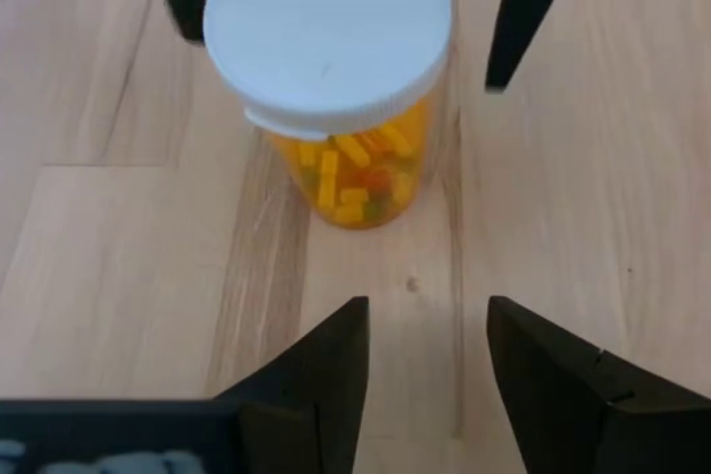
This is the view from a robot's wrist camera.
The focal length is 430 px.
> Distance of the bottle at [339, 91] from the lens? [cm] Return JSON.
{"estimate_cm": 7.3}
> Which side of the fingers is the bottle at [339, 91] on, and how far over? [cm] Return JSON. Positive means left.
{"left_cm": 1.9}
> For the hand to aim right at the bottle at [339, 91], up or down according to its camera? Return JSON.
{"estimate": "up"}
